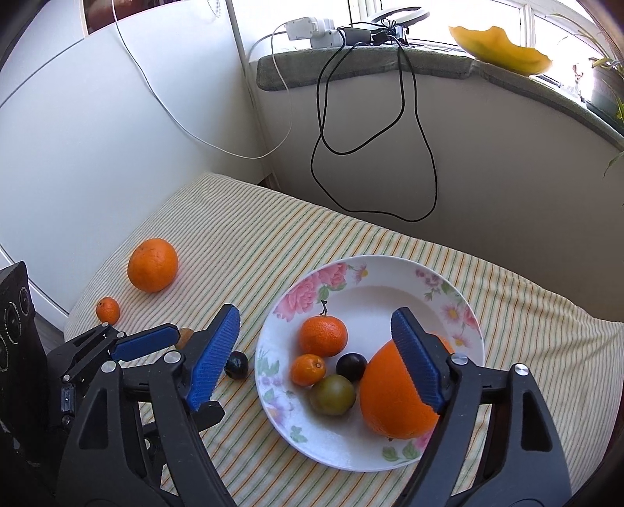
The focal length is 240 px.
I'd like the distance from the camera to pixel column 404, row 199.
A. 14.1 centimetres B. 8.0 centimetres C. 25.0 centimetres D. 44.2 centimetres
D

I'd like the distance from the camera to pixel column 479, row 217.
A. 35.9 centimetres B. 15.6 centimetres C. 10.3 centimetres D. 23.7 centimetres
A

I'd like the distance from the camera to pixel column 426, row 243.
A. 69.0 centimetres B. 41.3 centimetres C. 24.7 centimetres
C

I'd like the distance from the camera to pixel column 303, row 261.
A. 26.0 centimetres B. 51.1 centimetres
A

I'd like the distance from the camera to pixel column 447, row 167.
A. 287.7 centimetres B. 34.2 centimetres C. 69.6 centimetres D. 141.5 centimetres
B

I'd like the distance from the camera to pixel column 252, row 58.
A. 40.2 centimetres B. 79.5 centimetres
A

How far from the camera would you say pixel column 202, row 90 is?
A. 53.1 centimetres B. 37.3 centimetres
B

